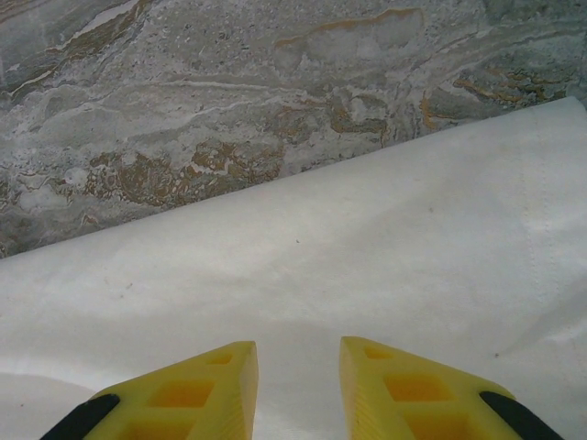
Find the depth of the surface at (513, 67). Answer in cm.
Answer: 14.4 cm, roughly.
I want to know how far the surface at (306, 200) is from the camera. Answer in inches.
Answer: The surface at (306, 200) sits about 6.7 in away.
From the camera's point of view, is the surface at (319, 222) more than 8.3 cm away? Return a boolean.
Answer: true
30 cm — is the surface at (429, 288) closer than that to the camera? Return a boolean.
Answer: true
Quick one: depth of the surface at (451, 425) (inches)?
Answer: Estimated at 2.3 in.
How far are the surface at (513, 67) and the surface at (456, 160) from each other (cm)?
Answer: Roughly 4.3 cm.
